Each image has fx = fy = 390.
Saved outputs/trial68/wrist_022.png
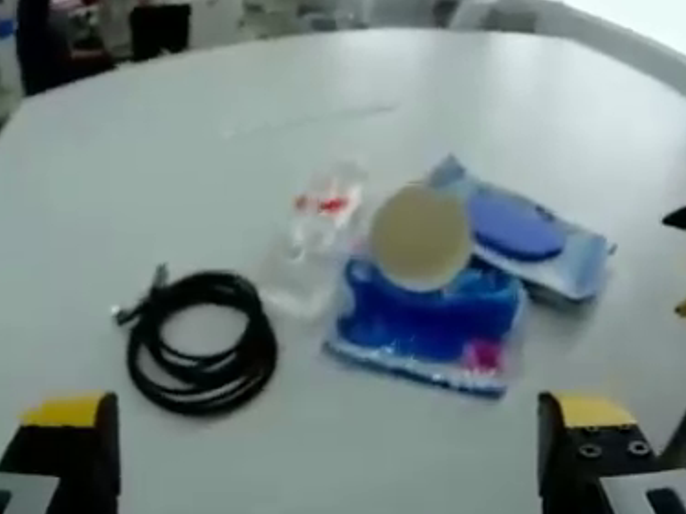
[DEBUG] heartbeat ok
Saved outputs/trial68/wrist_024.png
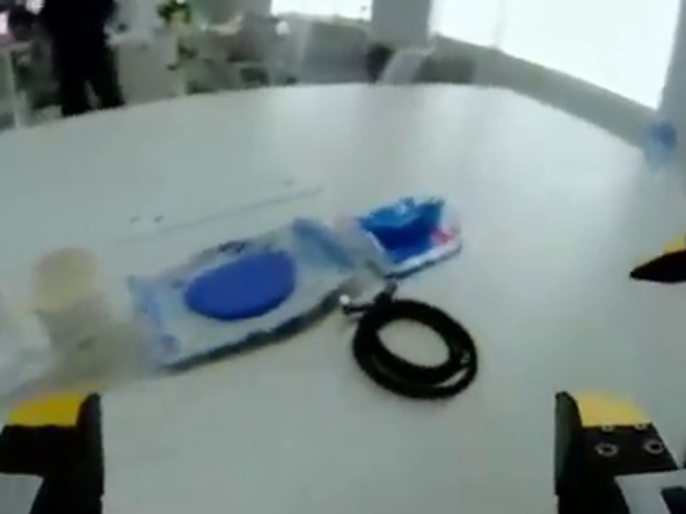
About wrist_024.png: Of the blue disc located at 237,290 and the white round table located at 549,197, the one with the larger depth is the white round table.
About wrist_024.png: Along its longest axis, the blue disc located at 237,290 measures 10.6 cm.
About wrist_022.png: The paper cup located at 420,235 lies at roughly 26.4 cm from the camera.
